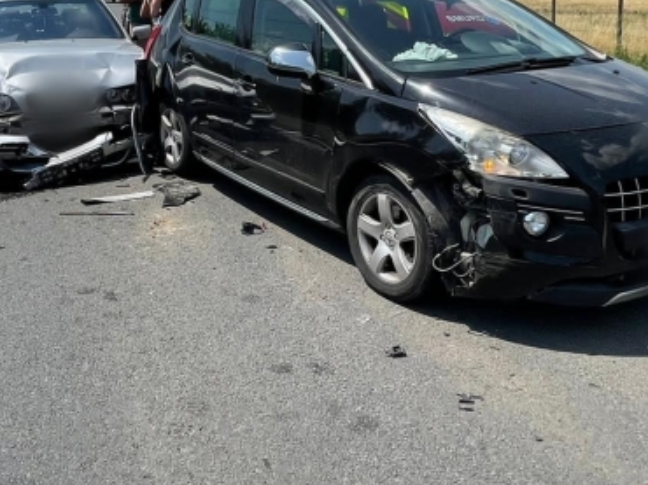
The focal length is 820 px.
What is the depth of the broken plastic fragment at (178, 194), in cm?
654.3
